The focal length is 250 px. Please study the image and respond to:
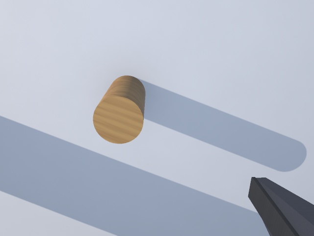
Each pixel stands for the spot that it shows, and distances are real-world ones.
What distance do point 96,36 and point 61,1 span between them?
3.8 centimetres

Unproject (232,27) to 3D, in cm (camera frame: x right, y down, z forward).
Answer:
(6.2, -7.5, 20.8)

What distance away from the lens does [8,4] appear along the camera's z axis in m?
0.196

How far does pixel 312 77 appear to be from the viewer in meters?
0.225

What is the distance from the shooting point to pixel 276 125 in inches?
9.47

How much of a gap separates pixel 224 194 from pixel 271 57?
0.472 ft

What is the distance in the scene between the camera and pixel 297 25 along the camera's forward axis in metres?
0.210

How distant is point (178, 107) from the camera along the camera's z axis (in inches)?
9.11

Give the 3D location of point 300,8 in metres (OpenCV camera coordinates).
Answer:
(0.114, -0.087, 0.205)

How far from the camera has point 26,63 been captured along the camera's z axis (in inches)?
8.40

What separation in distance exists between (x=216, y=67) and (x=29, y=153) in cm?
20.0

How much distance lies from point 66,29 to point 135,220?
21.1 cm

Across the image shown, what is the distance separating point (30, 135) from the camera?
0.238m

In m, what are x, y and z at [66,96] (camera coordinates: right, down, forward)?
(-0.085, -0.019, 0.225)

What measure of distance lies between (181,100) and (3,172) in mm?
201

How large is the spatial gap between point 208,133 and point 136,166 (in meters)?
0.079

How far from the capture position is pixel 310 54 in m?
0.218

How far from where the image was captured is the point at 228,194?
0.875ft
